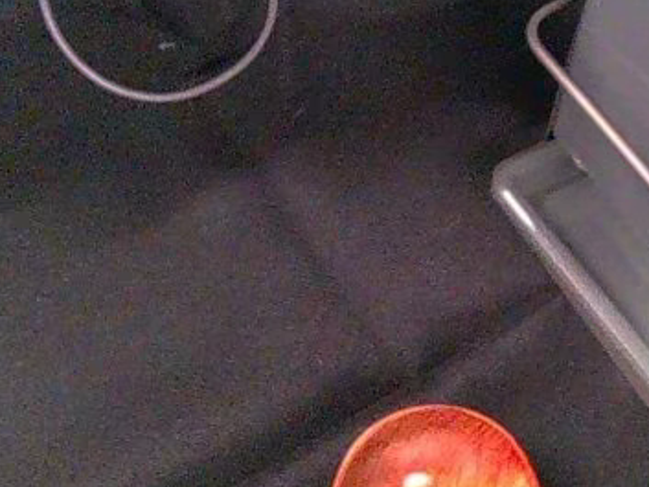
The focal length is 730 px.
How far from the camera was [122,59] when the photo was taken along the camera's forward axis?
1.082 ft

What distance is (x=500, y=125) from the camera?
0.977 ft

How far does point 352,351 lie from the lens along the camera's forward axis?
0.827 ft

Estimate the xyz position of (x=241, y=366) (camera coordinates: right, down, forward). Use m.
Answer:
(-0.028, 0.043, 0.253)

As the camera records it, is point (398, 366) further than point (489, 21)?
No

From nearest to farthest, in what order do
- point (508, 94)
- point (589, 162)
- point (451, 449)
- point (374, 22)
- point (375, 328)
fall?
1. point (451, 449)
2. point (589, 162)
3. point (375, 328)
4. point (508, 94)
5. point (374, 22)

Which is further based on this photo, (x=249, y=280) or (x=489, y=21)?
(x=489, y=21)

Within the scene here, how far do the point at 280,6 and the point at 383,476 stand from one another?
22.5 centimetres

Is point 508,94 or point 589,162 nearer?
point 589,162

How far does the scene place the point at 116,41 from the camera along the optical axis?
0.34m

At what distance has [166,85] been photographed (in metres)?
0.32

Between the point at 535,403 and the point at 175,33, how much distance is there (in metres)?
0.23

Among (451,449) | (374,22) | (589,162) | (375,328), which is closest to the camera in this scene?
(451,449)

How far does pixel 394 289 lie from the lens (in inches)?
10.35

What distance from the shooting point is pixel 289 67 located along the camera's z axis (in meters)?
0.32

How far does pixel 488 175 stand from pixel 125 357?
0.499 ft

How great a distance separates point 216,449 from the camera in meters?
0.24

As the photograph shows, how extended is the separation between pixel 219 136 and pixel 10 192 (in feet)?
0.28

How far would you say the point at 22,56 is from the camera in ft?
1.10

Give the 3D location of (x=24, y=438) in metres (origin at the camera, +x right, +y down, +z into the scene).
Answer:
(-0.098, 0.064, 0.247)

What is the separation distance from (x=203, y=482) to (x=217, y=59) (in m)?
0.18

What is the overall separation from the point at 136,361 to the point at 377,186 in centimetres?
11.1

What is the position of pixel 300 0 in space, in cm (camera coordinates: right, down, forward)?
(-1.0, -11.3, 34.1)
